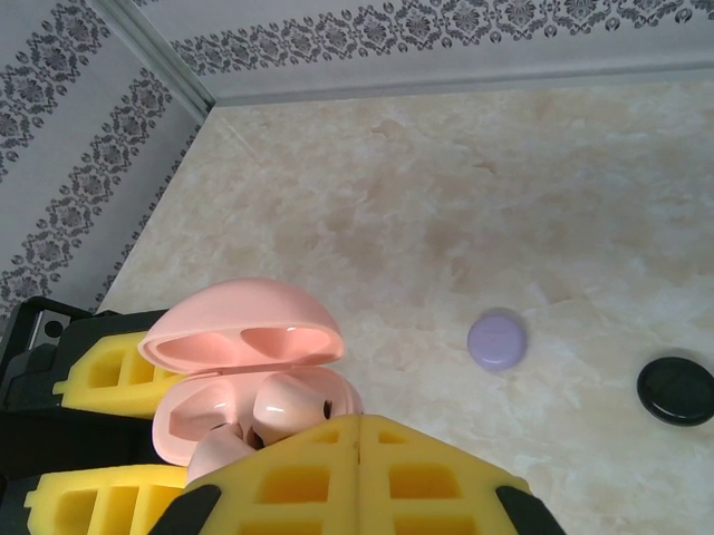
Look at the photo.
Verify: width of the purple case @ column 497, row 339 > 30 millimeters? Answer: yes
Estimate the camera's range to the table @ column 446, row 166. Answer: I'd estimate 0.507 meters.
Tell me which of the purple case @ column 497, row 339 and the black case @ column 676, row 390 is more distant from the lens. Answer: That would be the purple case.
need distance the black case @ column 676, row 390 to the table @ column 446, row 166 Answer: Close to 0.311 meters.
